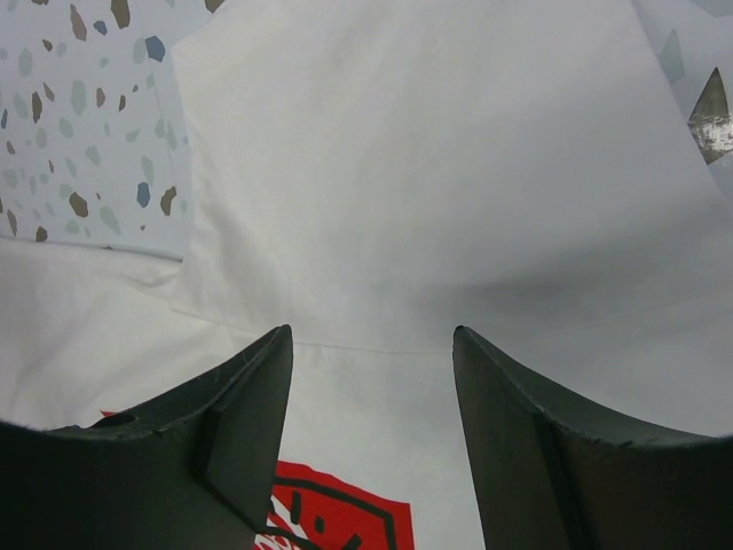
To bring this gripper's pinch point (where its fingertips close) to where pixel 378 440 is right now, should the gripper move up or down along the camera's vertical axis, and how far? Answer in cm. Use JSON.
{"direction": "down", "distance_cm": 6.1}

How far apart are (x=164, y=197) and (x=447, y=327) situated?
7.08 inches

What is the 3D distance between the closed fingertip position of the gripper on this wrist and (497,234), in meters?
0.064

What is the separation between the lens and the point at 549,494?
67 millimetres

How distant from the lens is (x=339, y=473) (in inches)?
9.51

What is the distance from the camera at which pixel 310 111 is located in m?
0.198

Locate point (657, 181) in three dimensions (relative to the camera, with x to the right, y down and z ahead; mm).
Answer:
(91, -32, 143)

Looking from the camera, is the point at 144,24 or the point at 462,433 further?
the point at 144,24

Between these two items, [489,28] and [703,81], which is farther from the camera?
[489,28]

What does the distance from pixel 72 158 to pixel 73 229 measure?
0.049 meters

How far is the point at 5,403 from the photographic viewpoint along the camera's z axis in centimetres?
43.9

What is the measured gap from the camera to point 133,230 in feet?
0.918

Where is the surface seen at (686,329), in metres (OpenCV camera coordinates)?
(0.105, 0.016, 0.151)

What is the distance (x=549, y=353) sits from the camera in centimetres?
17.4

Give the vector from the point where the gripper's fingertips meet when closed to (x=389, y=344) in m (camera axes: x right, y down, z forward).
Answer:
(0.008, 0.011, 0.058)

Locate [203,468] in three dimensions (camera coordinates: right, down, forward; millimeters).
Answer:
(-28, 30, 72)

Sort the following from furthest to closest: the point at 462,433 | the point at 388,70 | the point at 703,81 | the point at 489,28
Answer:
the point at 462,433 → the point at 388,70 → the point at 489,28 → the point at 703,81

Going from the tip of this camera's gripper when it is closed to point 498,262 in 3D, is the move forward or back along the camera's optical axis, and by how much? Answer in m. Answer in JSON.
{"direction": "forward", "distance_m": 0.025}

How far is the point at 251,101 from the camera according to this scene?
0.212m

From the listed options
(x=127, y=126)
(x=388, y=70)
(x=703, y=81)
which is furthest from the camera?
(x=127, y=126)

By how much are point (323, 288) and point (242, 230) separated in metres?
0.055

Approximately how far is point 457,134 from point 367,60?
1.92 inches

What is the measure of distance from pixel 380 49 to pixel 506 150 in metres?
0.064

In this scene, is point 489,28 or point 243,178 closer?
point 489,28

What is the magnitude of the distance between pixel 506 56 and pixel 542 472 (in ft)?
0.456

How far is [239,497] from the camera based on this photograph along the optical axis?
3.59 inches

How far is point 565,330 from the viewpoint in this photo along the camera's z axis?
0.169 meters
